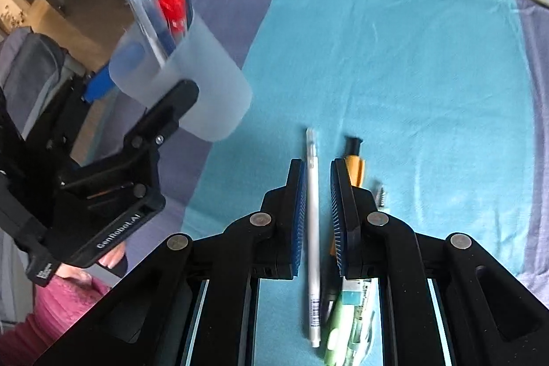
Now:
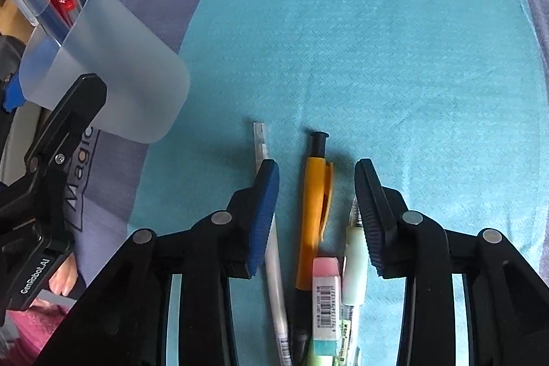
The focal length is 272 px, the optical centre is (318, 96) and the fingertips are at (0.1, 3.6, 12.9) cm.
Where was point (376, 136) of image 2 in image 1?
[396, 143]
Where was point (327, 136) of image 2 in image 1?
[361, 141]
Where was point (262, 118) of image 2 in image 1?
[312, 126]
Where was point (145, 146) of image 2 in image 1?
[209, 143]
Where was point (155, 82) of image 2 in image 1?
[229, 92]
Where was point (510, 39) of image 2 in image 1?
[506, 71]
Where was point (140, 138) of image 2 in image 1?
[206, 137]
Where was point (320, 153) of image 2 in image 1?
[356, 153]
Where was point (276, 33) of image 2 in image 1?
[323, 62]
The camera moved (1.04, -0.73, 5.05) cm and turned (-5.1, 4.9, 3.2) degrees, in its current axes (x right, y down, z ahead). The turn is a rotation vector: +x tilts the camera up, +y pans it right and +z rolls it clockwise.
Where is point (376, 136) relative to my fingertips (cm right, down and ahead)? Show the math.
Match in image 1: (396, 143)
Lens distortion: small
Without the rotation = (396, 143) rotated by (5.1, -4.9, -3.2) degrees = (372, 114)
Shift in y = 114 - 136 = -22 px
Pixels from centre = 114 - 96 = 18 px
Depth = (focal length * move down - pixels from centre * move ahead) / shift = (272 * (-0.73) - 18 * 5.05) / (-22) = (-198.56 - 90.9) / (-22) = -289.46 / (-22) = 13.2 cm
Right of the camera = (x - centre x) * depth / focal length = (376 - 318) * 13.2 / 272 = 2.8 cm
Down from the camera = (y - centre y) * depth / focal length = (136 - 96) * 13.2 / 272 = 1.9 cm
Offset = (right, down, depth) - fingertips = (2.8, 1.9, 13.2) - (0.1, 3.6, 12.9) = (2.7, -1.7, 0.3) cm
Between the fingers? maybe
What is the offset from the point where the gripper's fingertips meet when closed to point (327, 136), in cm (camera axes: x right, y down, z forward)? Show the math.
Match in image 1: (361, 141)
Lens distortion: small
Without the rotation = (361, 141) rotated by (5.1, -4.9, -3.2) degrees = (339, 114)
Shift in y = 114 - 136 = -22 px
Pixels from centre = 114 - 96 = 18 px
Depth = (focal length * move down - pixels from centre * move ahead) / shift = (272 * (-0.73) - 18 * 5.05) / (-22) = (-198.56 - 90.9) / (-22) = -289.46 / (-22) = 13.2 cm
Right of the camera = (x - centre x) * depth / focal length = (327 - 318) * 13.2 / 272 = 0.4 cm
Down from the camera = (y - centre y) * depth / focal length = (136 - 96) * 13.2 / 272 = 1.9 cm
Offset = (right, down, depth) - fingertips = (0.4, 1.9, 13.2) - (0.1, 3.6, 12.9) = (0.3, -1.7, 0.3) cm
Between the fingers? maybe
